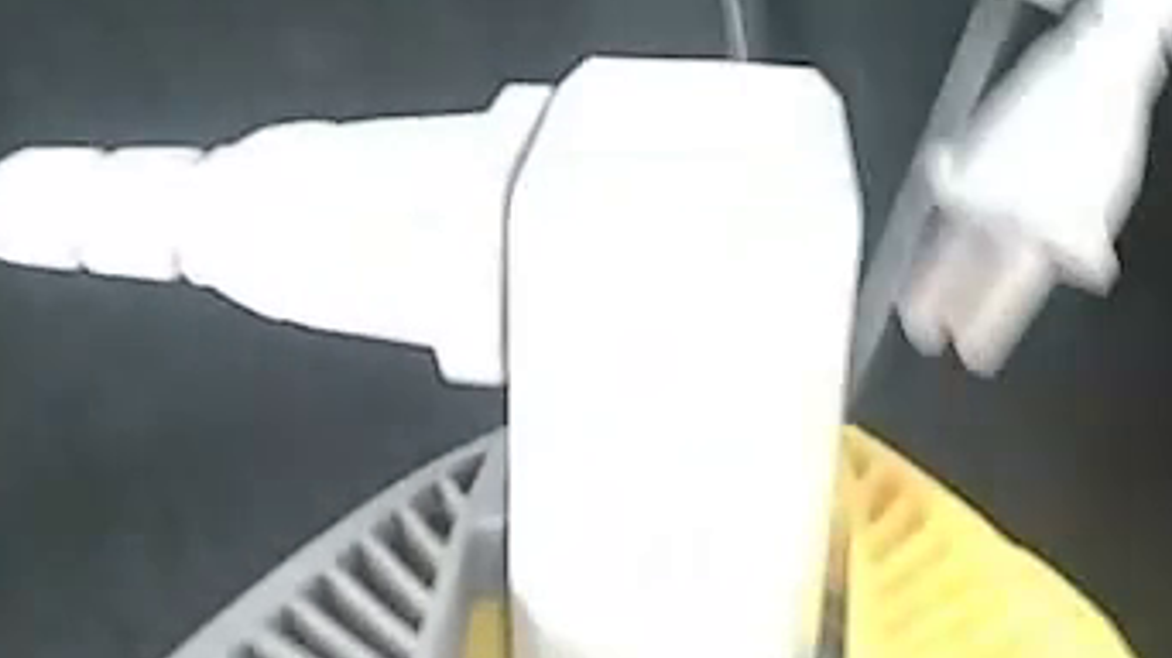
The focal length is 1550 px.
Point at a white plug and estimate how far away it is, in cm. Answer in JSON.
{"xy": [1040, 183], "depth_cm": 17.2}
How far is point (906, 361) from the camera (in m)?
0.189
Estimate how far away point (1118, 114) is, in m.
0.173
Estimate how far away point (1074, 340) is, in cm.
18.6
